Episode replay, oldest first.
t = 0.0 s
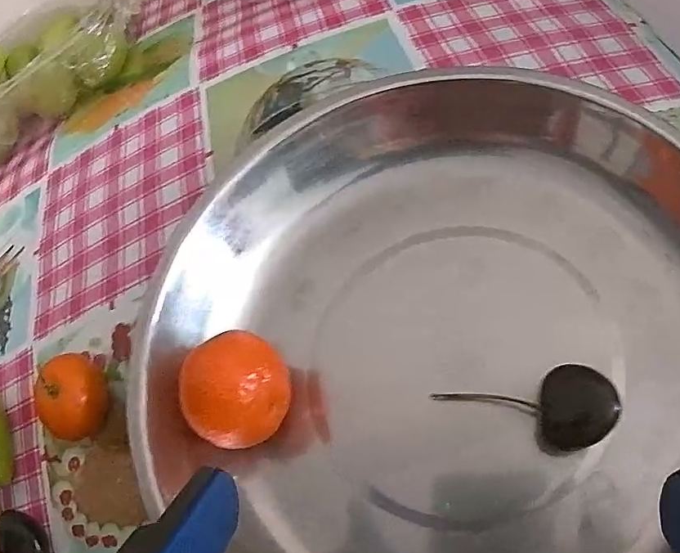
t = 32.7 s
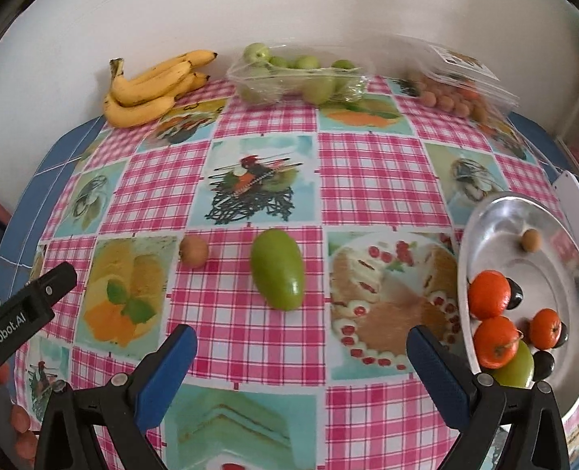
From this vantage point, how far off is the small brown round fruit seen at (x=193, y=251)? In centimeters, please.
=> 17.3 centimeters.
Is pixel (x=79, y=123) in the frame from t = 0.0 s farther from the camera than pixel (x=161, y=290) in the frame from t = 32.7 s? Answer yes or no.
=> Yes.
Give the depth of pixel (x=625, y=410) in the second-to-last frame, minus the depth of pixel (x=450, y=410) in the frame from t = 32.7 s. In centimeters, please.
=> 8.9 centimeters.
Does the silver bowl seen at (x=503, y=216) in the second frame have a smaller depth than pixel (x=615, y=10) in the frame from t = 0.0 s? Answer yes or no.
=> Yes.
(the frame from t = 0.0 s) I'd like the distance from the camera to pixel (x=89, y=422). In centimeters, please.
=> 18.4 centimeters.
